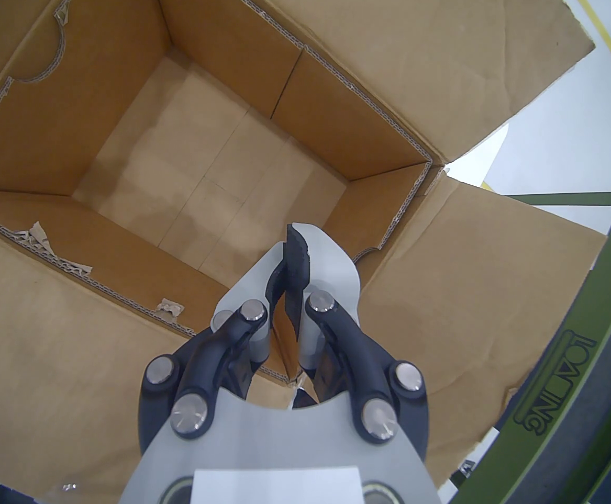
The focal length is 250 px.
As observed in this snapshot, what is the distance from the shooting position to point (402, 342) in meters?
0.200

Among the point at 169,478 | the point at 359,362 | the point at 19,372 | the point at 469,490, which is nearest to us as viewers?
the point at 169,478

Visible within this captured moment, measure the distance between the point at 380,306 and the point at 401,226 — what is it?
0.074m

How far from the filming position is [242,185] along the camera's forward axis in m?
0.323

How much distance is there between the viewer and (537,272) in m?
0.181

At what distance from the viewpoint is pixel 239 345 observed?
0.079 meters

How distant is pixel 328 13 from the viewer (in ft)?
0.525

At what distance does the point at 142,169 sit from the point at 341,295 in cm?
30.6

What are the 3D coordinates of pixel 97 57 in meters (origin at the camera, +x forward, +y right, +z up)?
(0.179, -0.173, 0.162)

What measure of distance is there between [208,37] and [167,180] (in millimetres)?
163

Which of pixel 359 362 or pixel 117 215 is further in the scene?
pixel 117 215

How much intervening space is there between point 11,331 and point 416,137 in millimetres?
316

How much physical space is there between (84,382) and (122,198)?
223 millimetres

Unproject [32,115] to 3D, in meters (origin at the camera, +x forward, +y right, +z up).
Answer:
(0.155, -0.202, 0.101)

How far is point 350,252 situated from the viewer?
0.867ft

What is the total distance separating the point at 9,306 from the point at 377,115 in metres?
0.296

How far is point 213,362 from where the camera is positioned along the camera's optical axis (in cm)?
7.0

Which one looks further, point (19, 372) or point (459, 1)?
point (459, 1)

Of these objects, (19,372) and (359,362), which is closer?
(359,362)

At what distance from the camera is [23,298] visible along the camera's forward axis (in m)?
0.131

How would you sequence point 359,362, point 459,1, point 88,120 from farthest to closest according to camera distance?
point 88,120 > point 459,1 > point 359,362

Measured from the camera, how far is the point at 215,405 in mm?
60

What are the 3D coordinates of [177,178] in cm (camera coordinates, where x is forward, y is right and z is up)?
(30.0, -16.3, 9.2)
